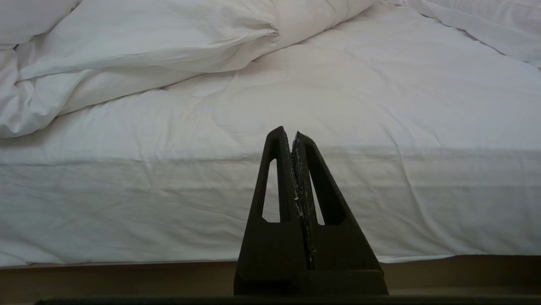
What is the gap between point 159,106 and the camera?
438 millimetres

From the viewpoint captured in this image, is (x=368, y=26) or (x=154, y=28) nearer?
(x=154, y=28)

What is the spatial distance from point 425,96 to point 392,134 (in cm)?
12.6

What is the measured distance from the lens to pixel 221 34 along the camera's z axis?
0.43 metres

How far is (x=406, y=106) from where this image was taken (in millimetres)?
425

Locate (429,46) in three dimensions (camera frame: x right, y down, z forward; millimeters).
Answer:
(386, -260, 654)

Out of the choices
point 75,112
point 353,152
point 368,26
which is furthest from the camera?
point 368,26

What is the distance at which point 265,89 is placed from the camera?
1.580ft

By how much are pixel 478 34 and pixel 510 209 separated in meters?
0.46

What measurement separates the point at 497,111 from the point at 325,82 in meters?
0.28

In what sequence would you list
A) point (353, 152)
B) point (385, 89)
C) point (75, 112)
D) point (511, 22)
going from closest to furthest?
1. point (353, 152)
2. point (75, 112)
3. point (385, 89)
4. point (511, 22)

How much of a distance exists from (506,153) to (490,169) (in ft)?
0.09

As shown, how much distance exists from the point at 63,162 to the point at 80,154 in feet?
0.09

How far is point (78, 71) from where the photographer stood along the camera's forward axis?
396 mm

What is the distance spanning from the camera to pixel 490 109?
1.407ft

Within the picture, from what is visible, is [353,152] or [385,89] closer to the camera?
[353,152]

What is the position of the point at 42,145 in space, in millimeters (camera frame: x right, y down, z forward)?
(-329, -11, 391)

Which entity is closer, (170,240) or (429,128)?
(429,128)

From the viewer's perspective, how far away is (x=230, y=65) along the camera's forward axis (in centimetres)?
48.9

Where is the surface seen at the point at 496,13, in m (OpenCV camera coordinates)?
(0.528, -0.325, 0.627)

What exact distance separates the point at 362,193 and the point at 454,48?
486mm

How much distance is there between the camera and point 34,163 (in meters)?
0.39

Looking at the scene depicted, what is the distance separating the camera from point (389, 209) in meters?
0.42
